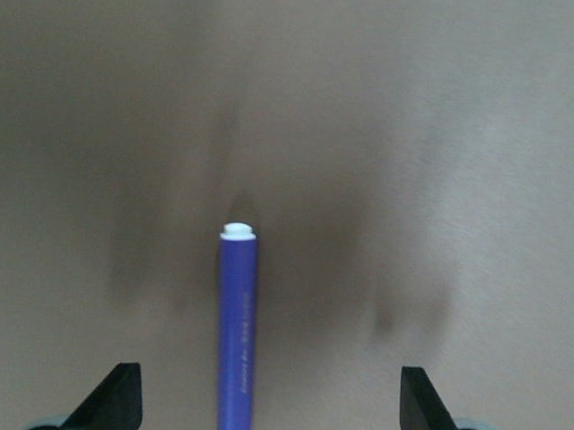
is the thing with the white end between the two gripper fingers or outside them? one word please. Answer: between
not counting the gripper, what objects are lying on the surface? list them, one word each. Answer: pen
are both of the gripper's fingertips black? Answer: yes, both are black
Camera-to-point at (285, 364) range? No need to be exact. Tell me briefly. Answer: 20 centimeters, roughly.
What's the range from the camera to the purple pen at pixel (237, 342)? No need to be exact. Tell me briefly. Answer: 20 centimeters or so.
